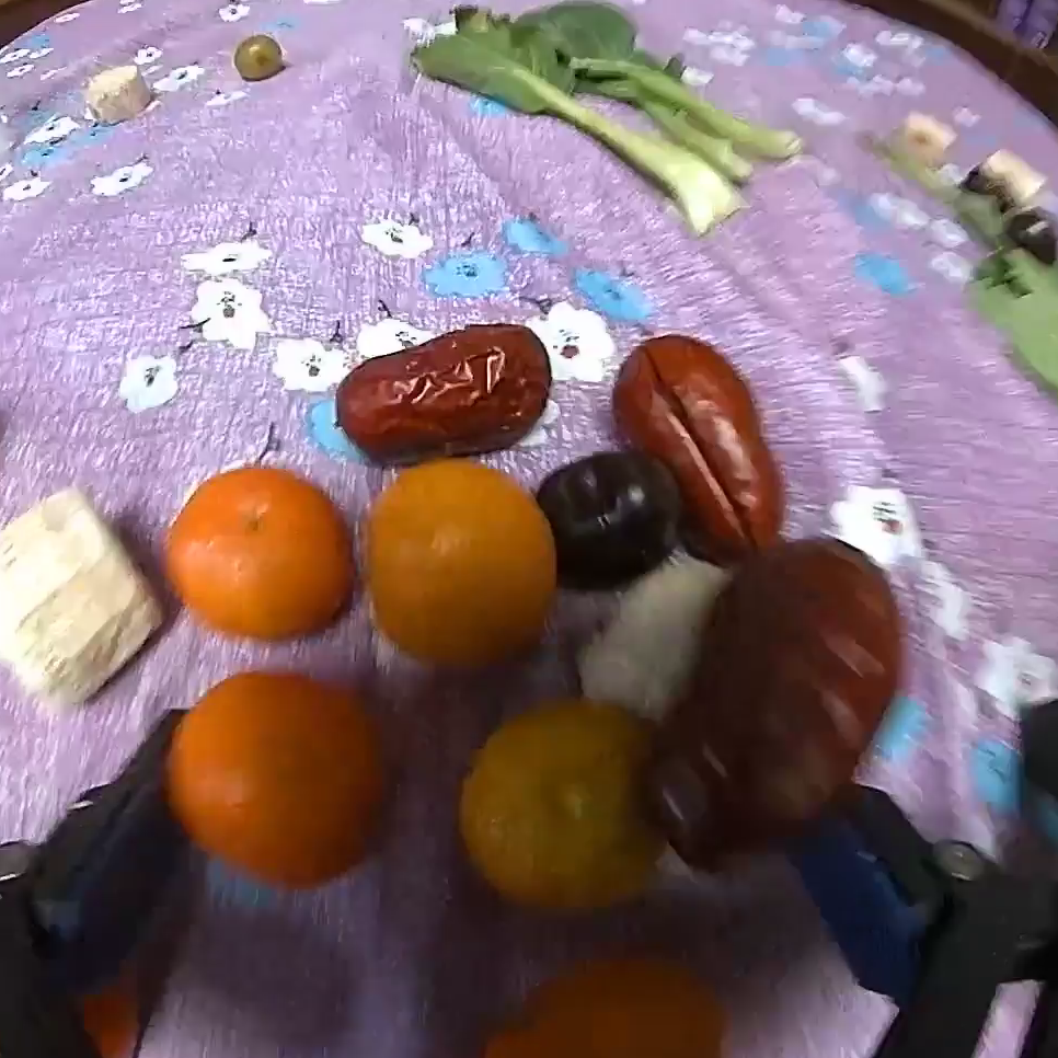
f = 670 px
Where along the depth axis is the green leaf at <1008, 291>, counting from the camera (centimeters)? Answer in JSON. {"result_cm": 18.7}
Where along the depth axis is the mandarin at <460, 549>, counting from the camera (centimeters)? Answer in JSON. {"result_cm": 10.1}
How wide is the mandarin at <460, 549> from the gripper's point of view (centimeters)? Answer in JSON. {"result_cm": 3.0}
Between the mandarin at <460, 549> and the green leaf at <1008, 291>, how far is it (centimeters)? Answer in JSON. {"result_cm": 23.8}
